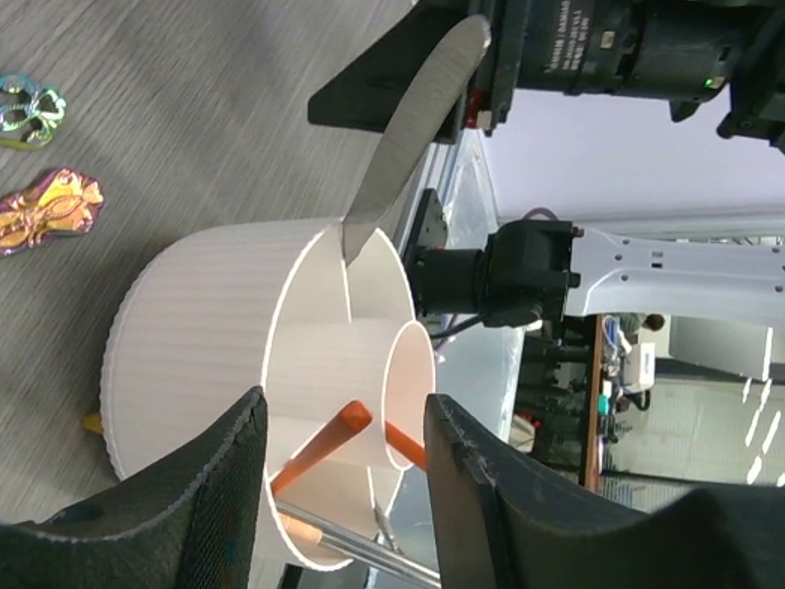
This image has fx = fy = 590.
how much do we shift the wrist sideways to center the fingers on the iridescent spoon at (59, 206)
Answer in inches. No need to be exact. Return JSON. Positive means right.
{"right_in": -4}
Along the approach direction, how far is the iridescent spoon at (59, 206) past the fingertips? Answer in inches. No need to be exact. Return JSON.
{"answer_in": 4}
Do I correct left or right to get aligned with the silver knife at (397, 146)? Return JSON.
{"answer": "right"}
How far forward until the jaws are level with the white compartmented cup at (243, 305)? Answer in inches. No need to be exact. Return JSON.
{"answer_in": 2}
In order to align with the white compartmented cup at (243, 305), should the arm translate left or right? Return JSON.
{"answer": "left"}
